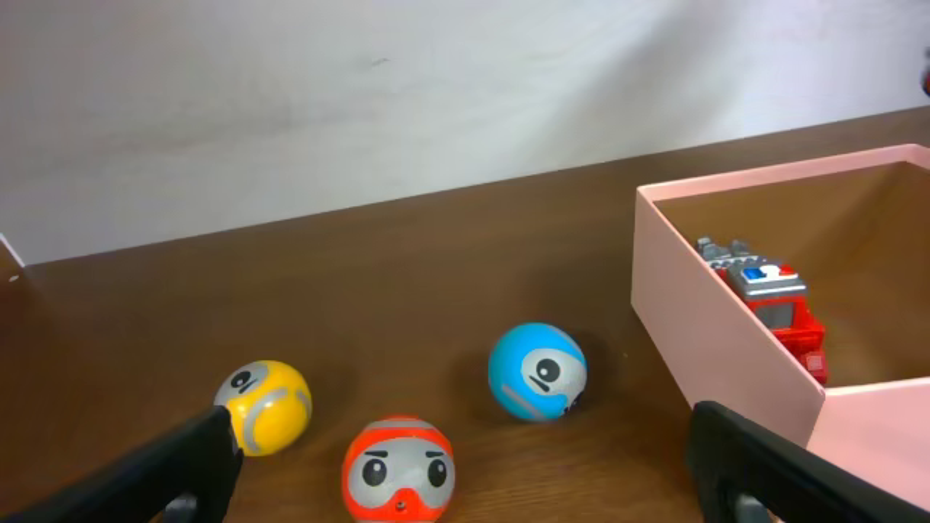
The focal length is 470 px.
1. Determine whether the blue ball seen at (x=538, y=368) is within 30 centimetres of the end-effector fingertips.
yep
2. Horizontally speaking, is the yellow ball seen at (x=263, y=392) right of the tool tip?
nope
3. Report the distance the box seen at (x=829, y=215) lies ahead of the fingertips along the gripper's heading.
24.4 centimetres
4. Lateral offset, tool tip to the box?
right 25.9 centimetres
5. how far forward must the claw go to be level with the yellow ball seen at (x=263, y=392)
14.4 centimetres
